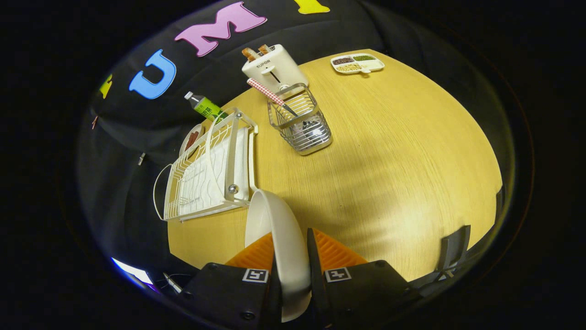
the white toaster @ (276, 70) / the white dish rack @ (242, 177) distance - 11.6 in
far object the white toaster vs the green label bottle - the green label bottle
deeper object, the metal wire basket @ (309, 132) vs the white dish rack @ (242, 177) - the white dish rack
